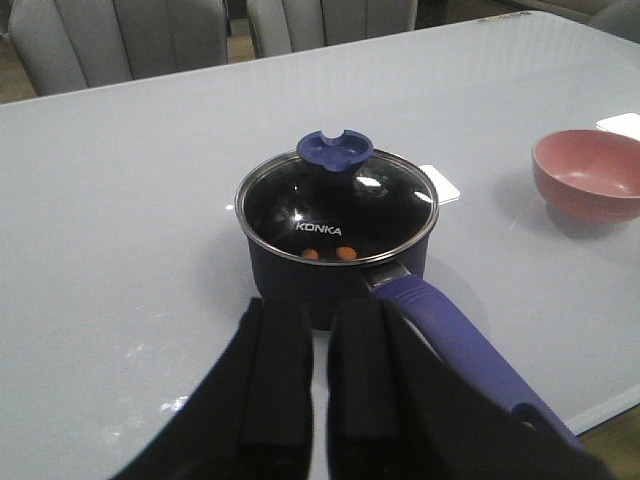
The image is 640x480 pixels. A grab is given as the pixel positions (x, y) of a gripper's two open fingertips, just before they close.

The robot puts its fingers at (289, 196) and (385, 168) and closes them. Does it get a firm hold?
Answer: Yes

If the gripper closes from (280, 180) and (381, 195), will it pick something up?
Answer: Yes

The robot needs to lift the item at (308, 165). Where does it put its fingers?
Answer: [[286, 181], [386, 176]]

